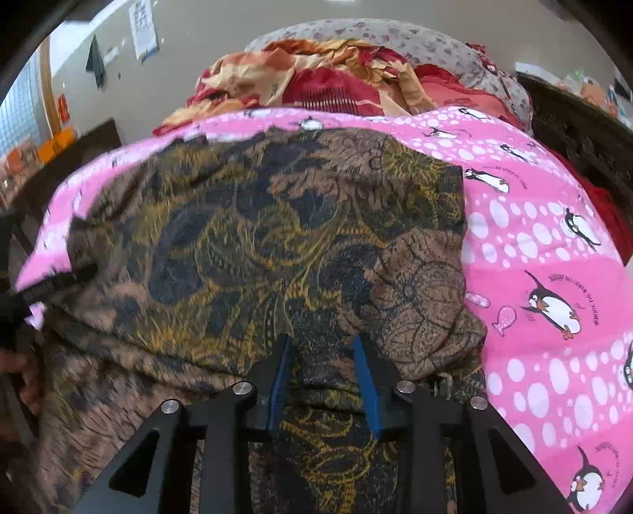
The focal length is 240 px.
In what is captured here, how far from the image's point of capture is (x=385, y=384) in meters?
0.078

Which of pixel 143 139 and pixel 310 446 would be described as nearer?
pixel 310 446

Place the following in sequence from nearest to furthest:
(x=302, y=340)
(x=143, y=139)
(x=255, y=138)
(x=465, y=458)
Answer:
(x=465, y=458)
(x=302, y=340)
(x=255, y=138)
(x=143, y=139)

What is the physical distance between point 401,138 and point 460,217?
17.0 centimetres

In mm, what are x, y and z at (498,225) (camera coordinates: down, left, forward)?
(-43, -140, 149)

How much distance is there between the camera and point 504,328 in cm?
11.4

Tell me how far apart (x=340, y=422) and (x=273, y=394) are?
0.036 meters

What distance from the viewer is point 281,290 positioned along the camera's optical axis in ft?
0.422

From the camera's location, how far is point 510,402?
89mm

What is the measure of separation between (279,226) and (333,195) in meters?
0.044

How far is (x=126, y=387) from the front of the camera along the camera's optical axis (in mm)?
103

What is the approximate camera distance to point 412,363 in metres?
0.101

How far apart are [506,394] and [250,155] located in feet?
0.834

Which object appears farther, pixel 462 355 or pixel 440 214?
pixel 440 214

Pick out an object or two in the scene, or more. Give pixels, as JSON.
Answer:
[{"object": "dark table", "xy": [78, 154]}]

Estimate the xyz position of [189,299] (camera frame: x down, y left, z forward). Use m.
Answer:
(0.011, 0.076, 0.130)

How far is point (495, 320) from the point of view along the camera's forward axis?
0.119m

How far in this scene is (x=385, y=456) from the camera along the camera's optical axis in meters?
0.078
